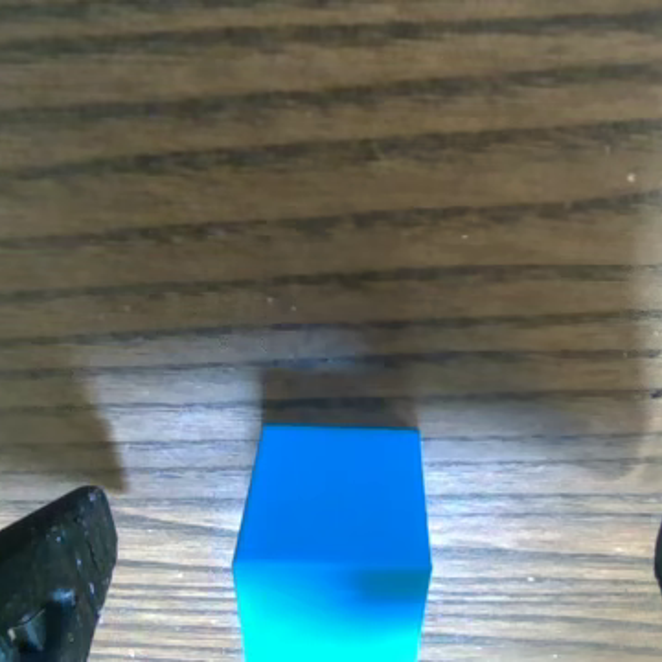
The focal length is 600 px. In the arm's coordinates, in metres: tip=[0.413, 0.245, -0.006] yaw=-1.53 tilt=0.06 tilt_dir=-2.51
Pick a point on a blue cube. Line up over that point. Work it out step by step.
Blue cube: at (333, 563)
Where the gripper would land: (383, 522)
Gap right in the image: about -0.006 m
Gap up in the image: about 0.013 m (measured parallel to the ground, though from here the point appears below the landing spot)
Image right, in the arm's axes = (cos(yaw), sin(yaw)) = (cos(-1.53), sin(-1.53)) = (0.041, -0.999)
Image up, in the arm's axes = (-sin(yaw), cos(yaw)) = (0.999, 0.041)
Move = gap right * image right + gap up * image up = -0.006 * (0.041, -0.999) + 0.013 * (0.999, 0.041) = (0.013, 0.007) m
Goal = tip + move = (0.413, 0.245) + (0.013, 0.007) = (0.426, 0.252) m
Distance to move = sqrt(0.013^2 + 0.007^2) = 0.015 m
Lined up before moving (within 0.02 m)? 0.015 < 0.02, so yes
